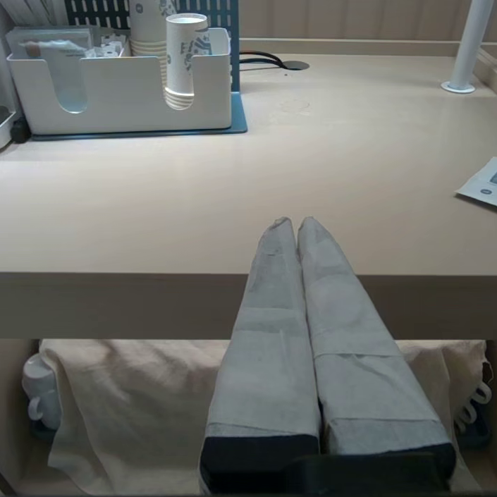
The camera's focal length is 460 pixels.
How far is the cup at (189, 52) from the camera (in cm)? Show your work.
Real span ≈ 5.6 cm
Edges: (167, 54), (210, 52)
Apparent span = √((210 − 167)² + (54 − 52)²) = 43 px
Distance = focal length × real span ÷ apparent span = 460 × 5.6 ÷ 43 = 59.9 cm
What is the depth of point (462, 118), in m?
0.696
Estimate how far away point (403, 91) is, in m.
0.784
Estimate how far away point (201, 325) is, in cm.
46.5
